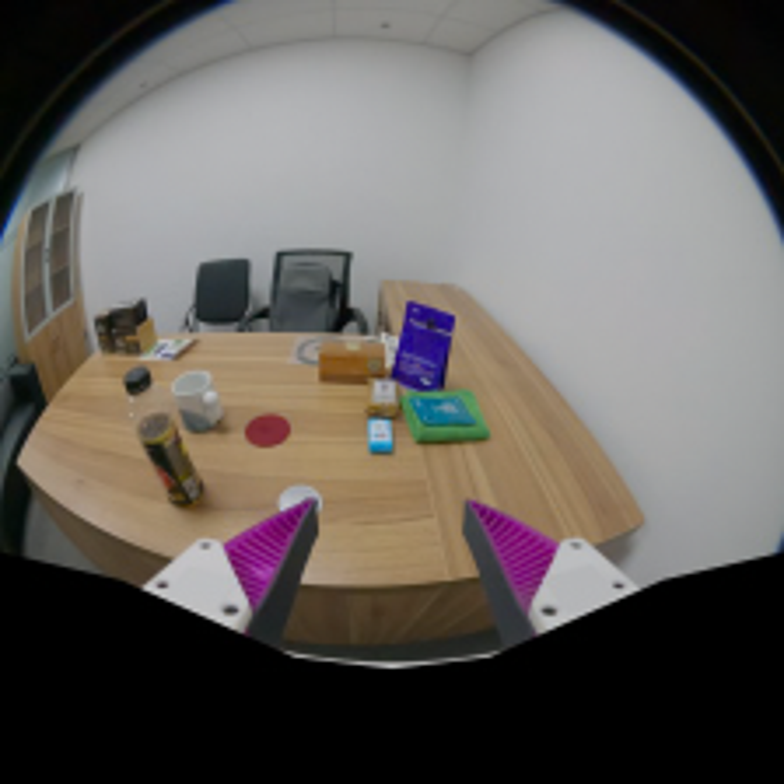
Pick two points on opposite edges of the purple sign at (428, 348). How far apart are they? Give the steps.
Real span ≈ 10.7 cm
Edges: (402, 343), (446, 352)
Span in pixels = √((446 - 402)² + (352 - 343)²) = 45 px
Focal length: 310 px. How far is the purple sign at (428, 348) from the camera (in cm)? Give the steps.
Distance from the camera = focal length · real span / span in pixels = 310 · 10.7 / 45 = 73.7 cm
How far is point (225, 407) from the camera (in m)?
0.591
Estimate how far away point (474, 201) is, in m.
1.390
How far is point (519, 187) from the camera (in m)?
0.954
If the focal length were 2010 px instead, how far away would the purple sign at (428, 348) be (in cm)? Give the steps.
Distance from the camera = focal length · real span / span in pixels = 2010 · 10.7 / 45 = 477.9 cm
